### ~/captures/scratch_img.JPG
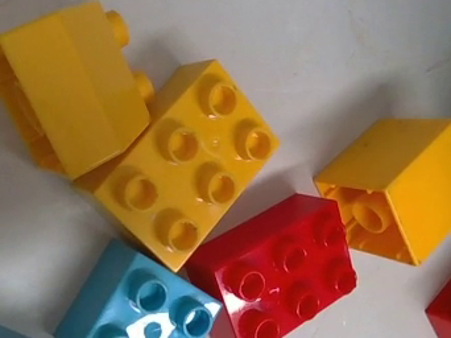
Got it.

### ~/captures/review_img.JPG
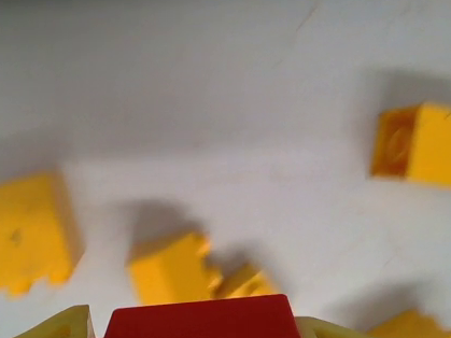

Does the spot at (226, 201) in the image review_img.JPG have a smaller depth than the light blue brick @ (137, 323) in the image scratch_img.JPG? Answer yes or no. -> No.
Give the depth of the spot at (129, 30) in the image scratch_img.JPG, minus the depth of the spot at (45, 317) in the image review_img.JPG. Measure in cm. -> -4.0cm.
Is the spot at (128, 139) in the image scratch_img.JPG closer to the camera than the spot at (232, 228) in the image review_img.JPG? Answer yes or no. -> Yes.
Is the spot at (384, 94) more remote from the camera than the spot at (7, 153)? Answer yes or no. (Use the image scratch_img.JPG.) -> Yes.
